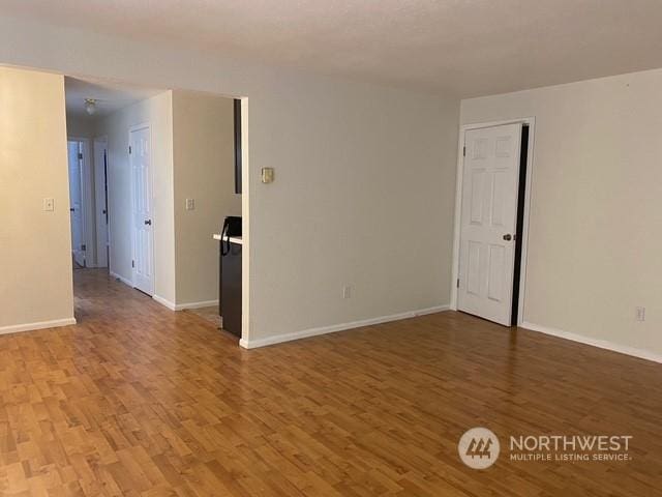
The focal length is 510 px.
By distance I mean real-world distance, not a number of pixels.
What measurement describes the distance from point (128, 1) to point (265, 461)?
2.49m

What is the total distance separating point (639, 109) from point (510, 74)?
1061 millimetres

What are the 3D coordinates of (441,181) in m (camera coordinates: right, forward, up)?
(1.20, 5.54, 0.72)

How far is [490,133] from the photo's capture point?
205 inches

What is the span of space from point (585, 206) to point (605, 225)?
9.4 inches

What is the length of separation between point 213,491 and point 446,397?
169cm

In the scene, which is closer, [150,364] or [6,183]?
[150,364]

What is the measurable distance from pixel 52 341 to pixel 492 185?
172 inches

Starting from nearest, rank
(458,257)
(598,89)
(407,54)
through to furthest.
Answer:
(407,54) < (598,89) < (458,257)

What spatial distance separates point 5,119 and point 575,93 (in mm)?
5062

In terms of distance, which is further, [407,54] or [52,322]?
[52,322]

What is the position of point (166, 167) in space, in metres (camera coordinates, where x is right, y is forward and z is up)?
(-1.81, 5.58, 0.89)

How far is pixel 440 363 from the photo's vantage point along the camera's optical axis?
13.1 feet

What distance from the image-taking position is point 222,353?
417cm

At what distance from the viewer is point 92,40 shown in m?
3.29

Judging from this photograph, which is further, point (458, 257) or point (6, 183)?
point (458, 257)

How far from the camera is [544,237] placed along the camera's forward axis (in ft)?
15.9

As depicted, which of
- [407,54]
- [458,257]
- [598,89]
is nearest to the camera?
[407,54]

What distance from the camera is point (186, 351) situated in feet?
13.8

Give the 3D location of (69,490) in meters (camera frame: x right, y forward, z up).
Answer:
(-1.15, 2.25, -1.06)

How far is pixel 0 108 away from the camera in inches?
177

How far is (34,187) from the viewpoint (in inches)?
185

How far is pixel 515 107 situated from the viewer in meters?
5.00
